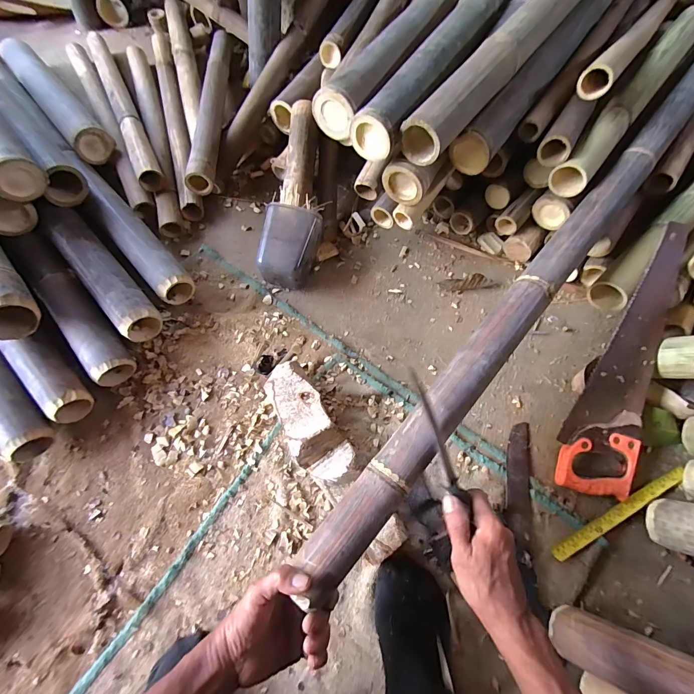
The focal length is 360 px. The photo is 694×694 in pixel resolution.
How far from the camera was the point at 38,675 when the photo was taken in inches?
18.47

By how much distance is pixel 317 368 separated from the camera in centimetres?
66.0

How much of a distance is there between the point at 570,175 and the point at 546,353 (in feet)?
1.063

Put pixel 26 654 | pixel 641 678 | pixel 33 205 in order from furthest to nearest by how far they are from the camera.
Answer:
pixel 33 205, pixel 26 654, pixel 641 678

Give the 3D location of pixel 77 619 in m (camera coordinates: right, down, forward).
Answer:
(-0.372, 0.377, 0.493)

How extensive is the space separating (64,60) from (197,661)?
1437mm

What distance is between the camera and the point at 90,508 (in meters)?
0.550

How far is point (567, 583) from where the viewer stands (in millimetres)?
528

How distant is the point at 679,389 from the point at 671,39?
29.29 inches

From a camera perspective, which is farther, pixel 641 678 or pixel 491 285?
pixel 491 285

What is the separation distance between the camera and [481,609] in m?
0.379

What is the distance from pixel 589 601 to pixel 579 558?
0.064 metres

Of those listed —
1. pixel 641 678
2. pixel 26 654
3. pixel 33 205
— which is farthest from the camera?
pixel 33 205

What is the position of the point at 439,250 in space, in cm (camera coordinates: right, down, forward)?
(20.3, -21.1, 78.3)

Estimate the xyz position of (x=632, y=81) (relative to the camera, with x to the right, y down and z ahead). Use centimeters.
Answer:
(56.8, -52.8, 70.9)

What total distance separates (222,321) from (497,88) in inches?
25.16

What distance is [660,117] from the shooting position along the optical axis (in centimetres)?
69.2

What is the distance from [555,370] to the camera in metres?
0.681

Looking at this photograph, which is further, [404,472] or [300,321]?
[300,321]

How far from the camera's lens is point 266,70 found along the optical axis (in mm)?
848

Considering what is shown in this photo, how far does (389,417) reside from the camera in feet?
2.074

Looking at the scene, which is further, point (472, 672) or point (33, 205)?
point (33, 205)

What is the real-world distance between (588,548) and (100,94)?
1.380m
